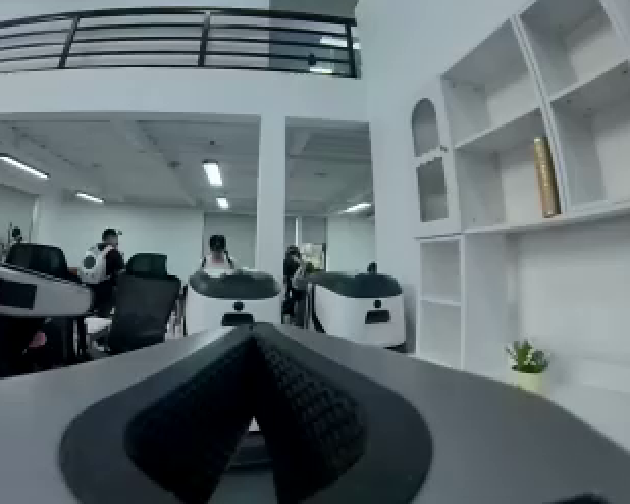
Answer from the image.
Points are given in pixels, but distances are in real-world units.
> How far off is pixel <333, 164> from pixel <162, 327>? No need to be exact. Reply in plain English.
approx 3.2 metres
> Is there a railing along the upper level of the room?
Yes, there is.
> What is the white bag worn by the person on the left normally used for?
Carrying personal belongings.
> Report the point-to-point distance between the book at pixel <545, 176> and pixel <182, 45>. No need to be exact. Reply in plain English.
Estimated: 3.1 metres.
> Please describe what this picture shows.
The picture shows a bright indoor workspace viewed from above a gripper with black textured fingers, with white shelving on the right and people, chairs and white-and-black machines in the background.
